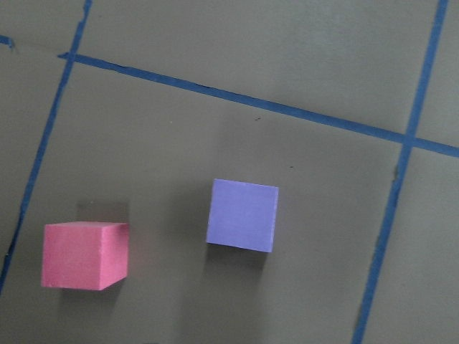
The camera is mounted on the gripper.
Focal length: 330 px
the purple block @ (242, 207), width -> To fit around the purple block @ (242, 207), the fingers should spread 6.0 cm.
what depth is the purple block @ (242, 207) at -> The depth of the purple block @ (242, 207) is 30.3 cm.
